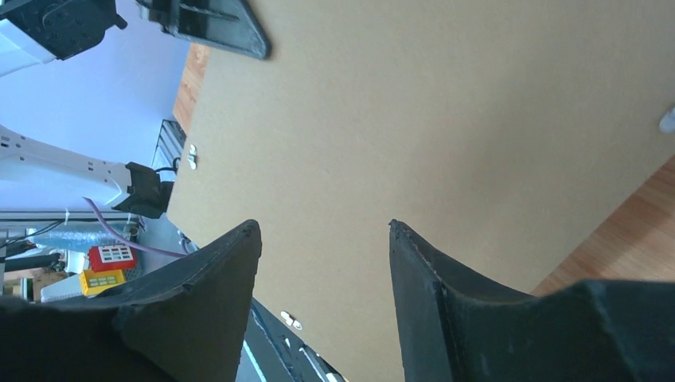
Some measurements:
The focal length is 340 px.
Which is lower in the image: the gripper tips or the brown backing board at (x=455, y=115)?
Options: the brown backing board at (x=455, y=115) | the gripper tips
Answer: the gripper tips
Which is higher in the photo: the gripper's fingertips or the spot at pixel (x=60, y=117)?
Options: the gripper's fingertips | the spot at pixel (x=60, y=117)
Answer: the spot at pixel (x=60, y=117)
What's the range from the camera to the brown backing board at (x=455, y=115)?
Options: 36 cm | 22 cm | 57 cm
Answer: 22 cm
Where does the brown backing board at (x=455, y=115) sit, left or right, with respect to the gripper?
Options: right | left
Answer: right
